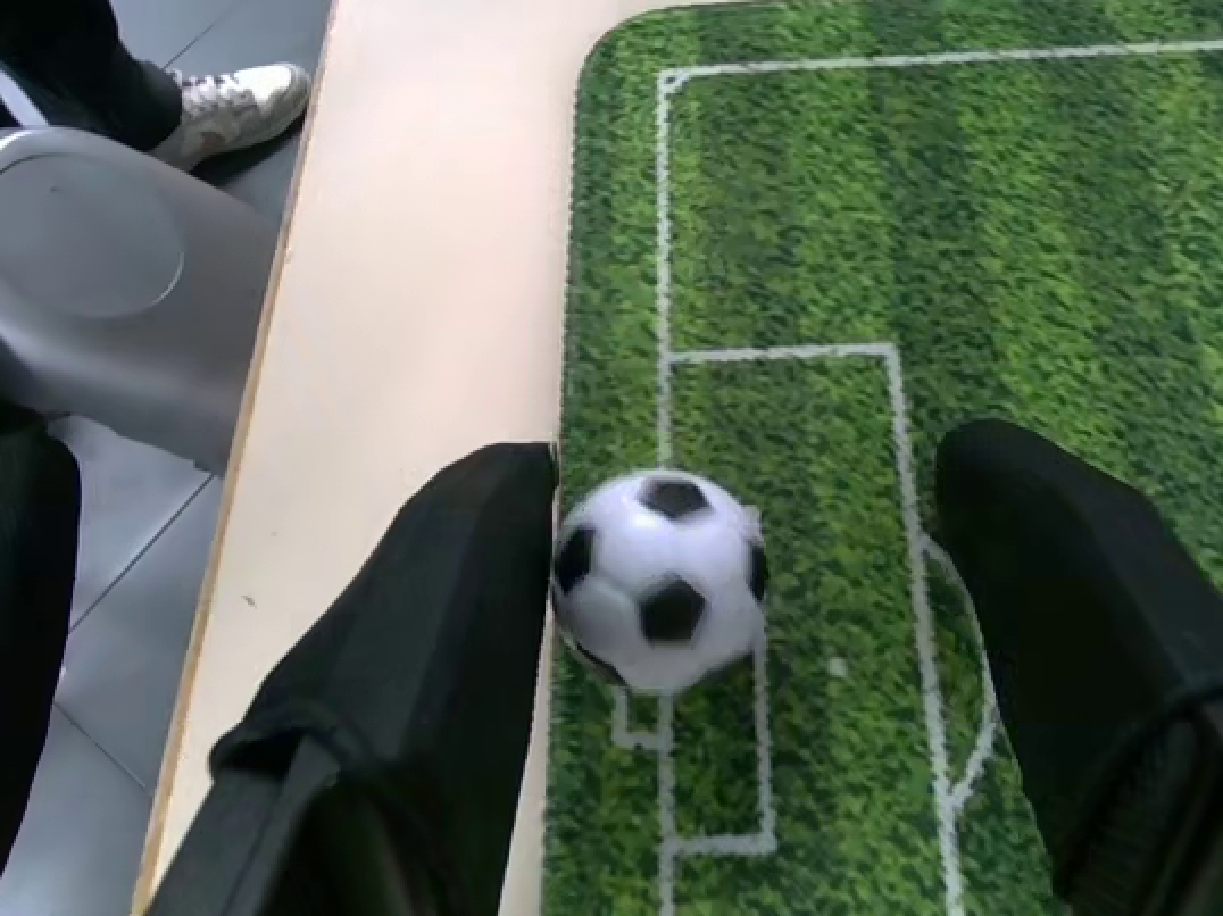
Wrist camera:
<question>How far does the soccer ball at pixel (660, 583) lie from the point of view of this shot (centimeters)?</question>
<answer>8.9cm.</answer>
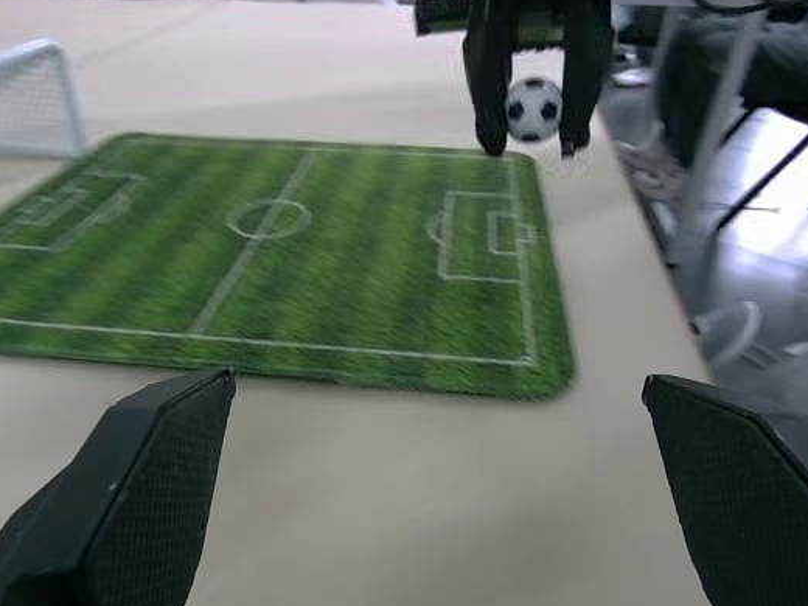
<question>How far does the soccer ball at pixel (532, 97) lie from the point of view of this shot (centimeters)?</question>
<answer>21.8cm.</answer>
